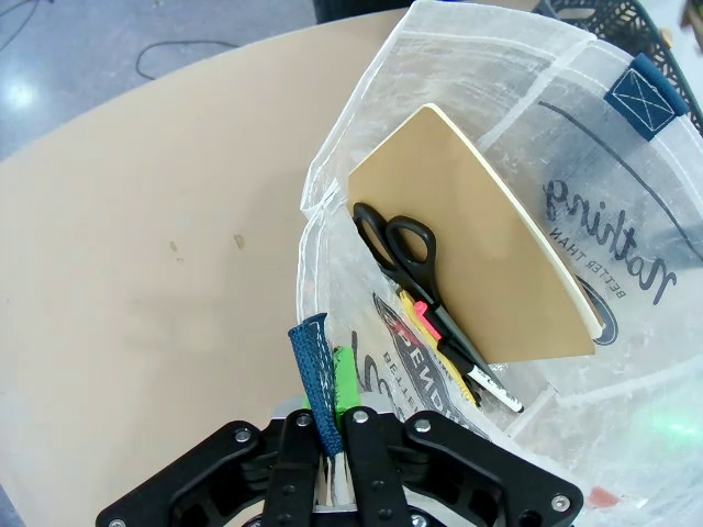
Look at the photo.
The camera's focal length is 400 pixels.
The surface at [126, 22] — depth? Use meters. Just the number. 1.180
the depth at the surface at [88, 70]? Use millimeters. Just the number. 1138
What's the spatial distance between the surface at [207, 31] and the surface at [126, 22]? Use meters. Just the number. 0.384
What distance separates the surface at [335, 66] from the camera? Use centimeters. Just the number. 36.6
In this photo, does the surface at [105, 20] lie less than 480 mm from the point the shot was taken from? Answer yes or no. No
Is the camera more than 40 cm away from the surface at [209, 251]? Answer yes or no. No
